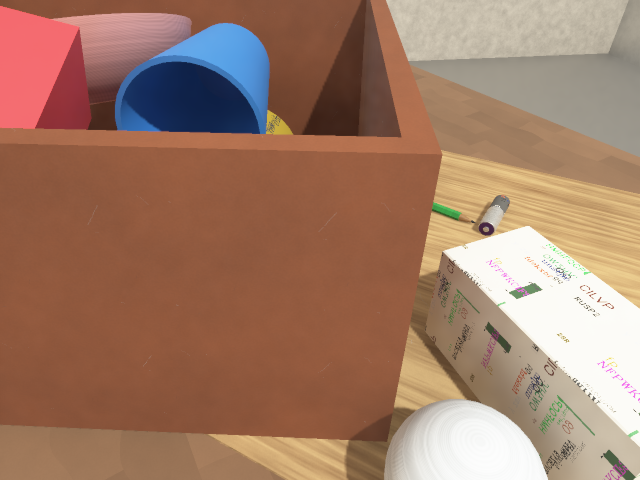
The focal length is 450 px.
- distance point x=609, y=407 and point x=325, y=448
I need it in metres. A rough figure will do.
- 0.13 meters
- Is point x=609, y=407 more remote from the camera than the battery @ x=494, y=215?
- nope
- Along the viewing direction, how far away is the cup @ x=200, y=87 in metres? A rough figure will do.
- 0.34 meters
